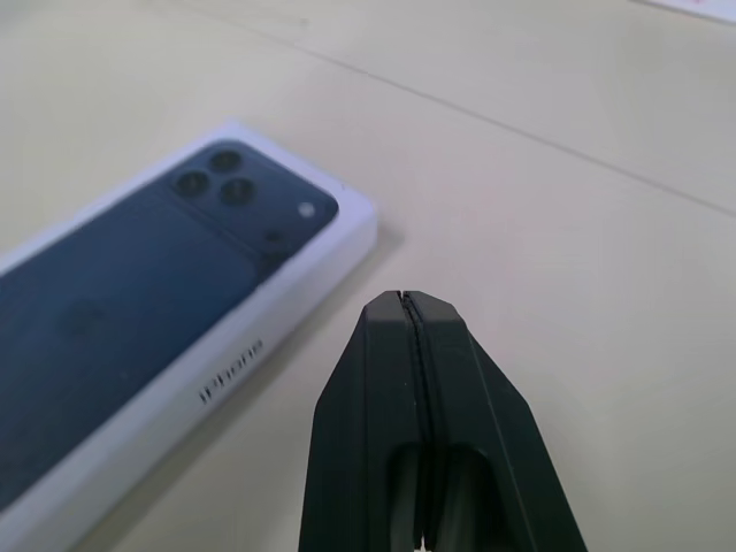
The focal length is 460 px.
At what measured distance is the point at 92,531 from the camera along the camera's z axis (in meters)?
0.12

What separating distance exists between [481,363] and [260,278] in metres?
0.09

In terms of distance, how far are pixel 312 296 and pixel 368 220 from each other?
0.114 feet

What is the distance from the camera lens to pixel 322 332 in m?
0.15

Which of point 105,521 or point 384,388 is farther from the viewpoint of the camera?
point 105,521

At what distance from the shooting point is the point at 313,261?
0.491ft

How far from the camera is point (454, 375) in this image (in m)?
0.07

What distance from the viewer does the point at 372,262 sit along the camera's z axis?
0.567ft

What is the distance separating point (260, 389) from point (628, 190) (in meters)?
0.19

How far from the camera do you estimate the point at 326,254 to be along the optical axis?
15.2cm

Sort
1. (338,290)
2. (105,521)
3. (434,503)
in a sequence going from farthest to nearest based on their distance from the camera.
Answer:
1. (338,290)
2. (105,521)
3. (434,503)

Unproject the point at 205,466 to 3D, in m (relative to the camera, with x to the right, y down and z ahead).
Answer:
(-0.045, 0.055, 0.130)

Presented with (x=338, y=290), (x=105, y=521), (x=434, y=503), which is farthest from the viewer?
(x=338, y=290)

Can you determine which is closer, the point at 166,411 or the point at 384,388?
the point at 384,388

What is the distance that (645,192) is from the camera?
210 mm

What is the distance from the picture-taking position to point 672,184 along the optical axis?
0.21 m

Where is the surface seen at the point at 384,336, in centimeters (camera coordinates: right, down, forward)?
(0.4, 1.0, 7.3)

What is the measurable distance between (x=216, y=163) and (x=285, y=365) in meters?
0.08

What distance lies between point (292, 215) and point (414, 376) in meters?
0.10

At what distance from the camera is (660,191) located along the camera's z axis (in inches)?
8.31

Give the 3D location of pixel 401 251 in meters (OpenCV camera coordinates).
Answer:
(0.016, -0.009, 0.177)

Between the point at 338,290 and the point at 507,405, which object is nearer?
the point at 507,405

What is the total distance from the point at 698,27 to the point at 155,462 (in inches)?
15.52
